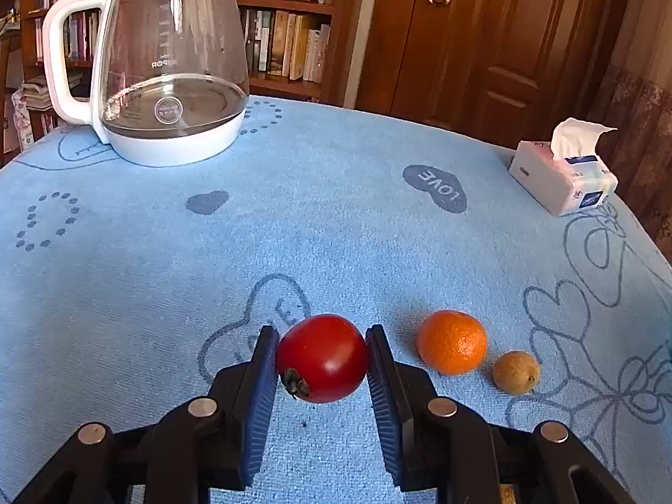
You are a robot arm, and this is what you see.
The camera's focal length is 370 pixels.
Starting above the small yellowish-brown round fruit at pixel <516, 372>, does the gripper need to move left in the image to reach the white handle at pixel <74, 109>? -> Yes.
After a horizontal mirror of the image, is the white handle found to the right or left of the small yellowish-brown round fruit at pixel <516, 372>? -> Right.
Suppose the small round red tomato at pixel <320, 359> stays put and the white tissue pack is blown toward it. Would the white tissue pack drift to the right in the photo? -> No.
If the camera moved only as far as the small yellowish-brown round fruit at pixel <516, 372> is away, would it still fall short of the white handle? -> Yes.
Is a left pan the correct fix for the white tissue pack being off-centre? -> No.
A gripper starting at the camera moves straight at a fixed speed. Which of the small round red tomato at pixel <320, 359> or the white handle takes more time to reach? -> The white handle.
